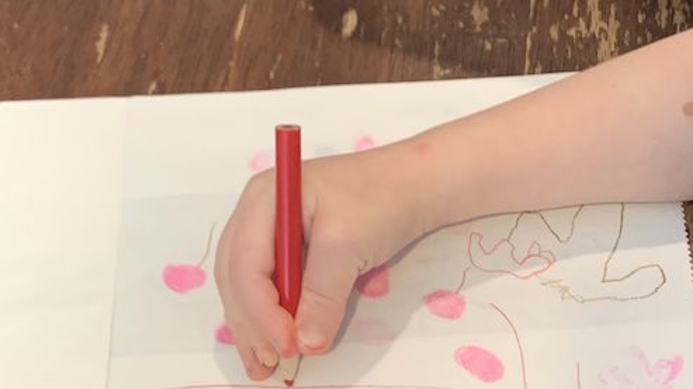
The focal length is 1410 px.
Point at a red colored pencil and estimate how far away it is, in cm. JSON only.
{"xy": [288, 226], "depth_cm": 46.4}
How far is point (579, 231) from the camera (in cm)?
50.4
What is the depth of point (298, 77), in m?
0.539
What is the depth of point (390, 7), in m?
0.549
